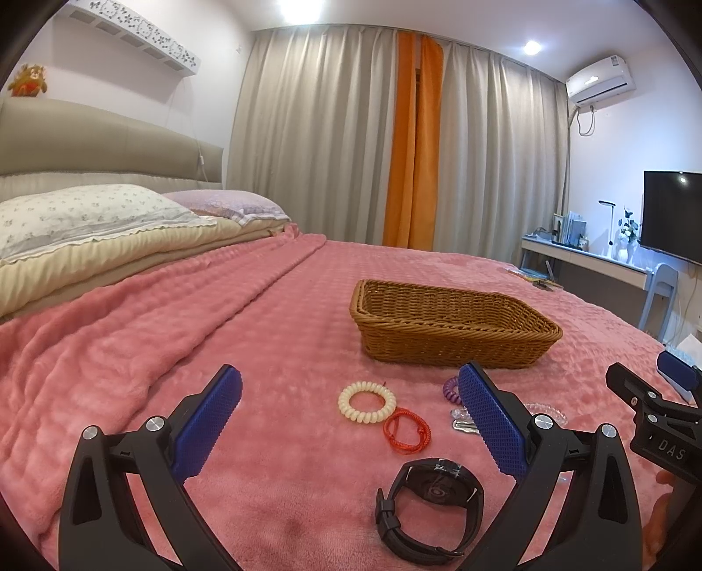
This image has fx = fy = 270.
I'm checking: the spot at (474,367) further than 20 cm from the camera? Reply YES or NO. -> NO.
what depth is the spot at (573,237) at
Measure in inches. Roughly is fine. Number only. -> 68
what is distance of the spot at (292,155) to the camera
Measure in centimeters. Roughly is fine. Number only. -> 199
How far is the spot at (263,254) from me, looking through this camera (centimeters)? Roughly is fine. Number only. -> 86
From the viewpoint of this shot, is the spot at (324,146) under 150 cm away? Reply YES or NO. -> NO.
